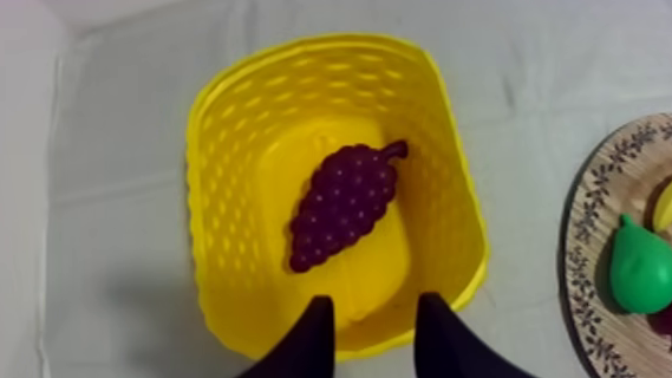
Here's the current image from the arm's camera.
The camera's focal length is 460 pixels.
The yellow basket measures 191 millimetres across.
